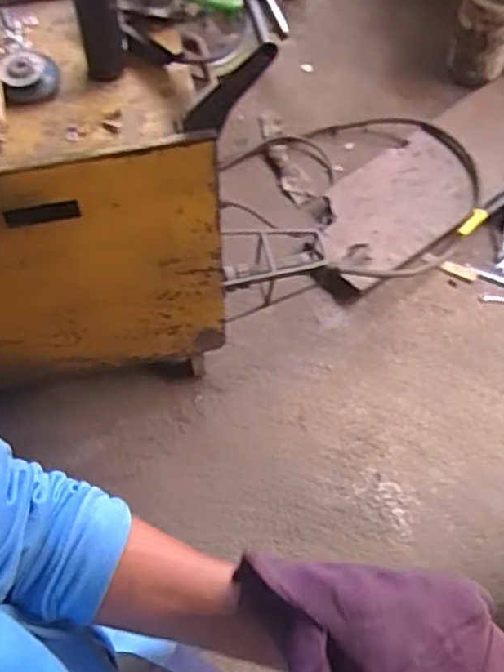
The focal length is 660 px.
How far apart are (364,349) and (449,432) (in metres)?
0.304

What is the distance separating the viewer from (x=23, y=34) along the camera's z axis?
4.163ft

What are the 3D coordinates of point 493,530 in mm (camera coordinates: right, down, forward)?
(547, 443, 1423)

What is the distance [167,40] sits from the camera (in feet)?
4.118

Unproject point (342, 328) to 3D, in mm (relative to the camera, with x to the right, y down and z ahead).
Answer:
(234, 2, 1758)

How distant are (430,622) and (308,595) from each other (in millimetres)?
67

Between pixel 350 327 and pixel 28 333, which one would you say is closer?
pixel 28 333

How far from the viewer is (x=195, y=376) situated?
5.448 feet

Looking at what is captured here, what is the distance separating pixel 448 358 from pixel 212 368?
1.961 ft

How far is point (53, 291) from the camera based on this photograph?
1.290 meters

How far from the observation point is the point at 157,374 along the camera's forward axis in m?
1.665

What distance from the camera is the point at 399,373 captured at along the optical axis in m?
1.666

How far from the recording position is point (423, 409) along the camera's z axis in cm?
158.9

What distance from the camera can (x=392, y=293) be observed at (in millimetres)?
1806

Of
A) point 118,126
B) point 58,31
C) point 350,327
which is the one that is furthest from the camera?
point 350,327

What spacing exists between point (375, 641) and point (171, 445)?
1.275 m

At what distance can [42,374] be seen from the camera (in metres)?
1.599

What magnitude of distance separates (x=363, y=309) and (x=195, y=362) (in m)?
0.468

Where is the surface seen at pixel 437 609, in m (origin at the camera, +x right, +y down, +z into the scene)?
(0.098, 0.144, 0.321)

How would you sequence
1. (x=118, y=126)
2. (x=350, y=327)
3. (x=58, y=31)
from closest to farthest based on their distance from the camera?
1. (x=118, y=126)
2. (x=58, y=31)
3. (x=350, y=327)

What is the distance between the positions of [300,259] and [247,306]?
0.565ft

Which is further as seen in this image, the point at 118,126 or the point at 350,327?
the point at 350,327
